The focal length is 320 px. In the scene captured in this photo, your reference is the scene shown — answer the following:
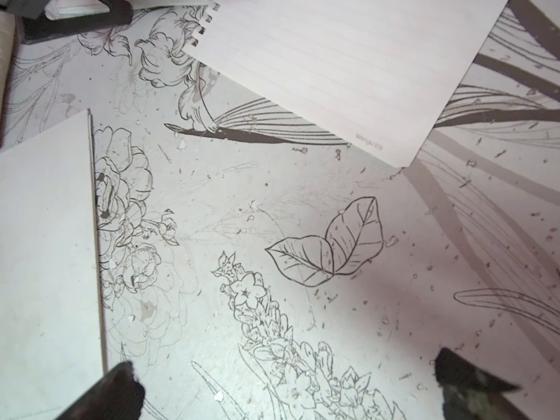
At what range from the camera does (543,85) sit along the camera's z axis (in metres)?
0.14

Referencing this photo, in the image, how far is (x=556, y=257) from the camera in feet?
0.43

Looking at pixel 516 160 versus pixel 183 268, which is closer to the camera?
pixel 516 160

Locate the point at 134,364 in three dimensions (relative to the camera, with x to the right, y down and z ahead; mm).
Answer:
(-92, 91, 205)

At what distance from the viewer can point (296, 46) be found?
0.647 feet

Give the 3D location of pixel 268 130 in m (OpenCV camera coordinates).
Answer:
(-0.007, -0.046, 0.196)

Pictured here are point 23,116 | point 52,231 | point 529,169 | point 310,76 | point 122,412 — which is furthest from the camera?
point 23,116

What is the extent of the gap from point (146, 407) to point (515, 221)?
8.71 inches

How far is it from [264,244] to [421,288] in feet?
0.28

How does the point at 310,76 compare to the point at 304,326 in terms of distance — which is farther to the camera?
the point at 310,76

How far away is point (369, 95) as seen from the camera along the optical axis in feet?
0.57

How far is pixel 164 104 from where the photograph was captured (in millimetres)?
233

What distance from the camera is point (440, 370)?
5.55 inches

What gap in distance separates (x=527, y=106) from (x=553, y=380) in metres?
0.11

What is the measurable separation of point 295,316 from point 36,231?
0.22 meters

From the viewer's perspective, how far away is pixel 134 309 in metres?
0.21

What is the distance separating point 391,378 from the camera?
14.9 centimetres

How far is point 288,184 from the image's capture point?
18.4 cm

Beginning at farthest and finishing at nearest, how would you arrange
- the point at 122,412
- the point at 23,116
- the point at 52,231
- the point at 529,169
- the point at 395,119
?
the point at 23,116
the point at 52,231
the point at 395,119
the point at 529,169
the point at 122,412

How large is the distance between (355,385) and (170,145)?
0.590 ft

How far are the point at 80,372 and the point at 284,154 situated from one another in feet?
0.63

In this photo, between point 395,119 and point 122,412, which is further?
point 395,119

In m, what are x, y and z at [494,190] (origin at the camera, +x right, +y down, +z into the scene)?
(0.100, -0.009, 0.145)
